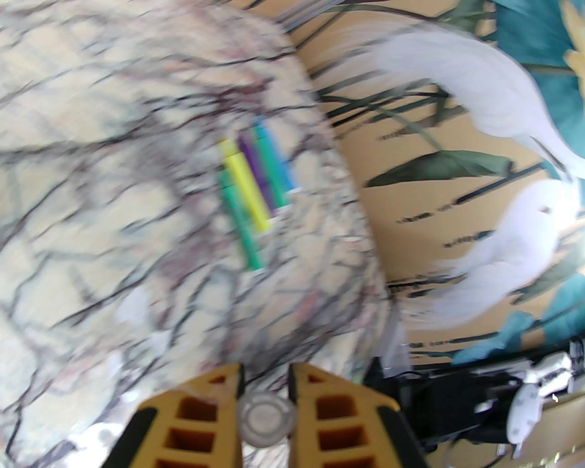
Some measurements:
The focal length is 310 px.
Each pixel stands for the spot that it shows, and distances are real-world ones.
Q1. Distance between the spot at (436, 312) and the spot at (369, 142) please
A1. Best guess: 45.4 cm.

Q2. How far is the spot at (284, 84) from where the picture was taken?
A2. It's roughly 50.1 cm from the lens.

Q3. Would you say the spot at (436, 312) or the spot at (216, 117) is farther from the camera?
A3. The spot at (436, 312) is further away.

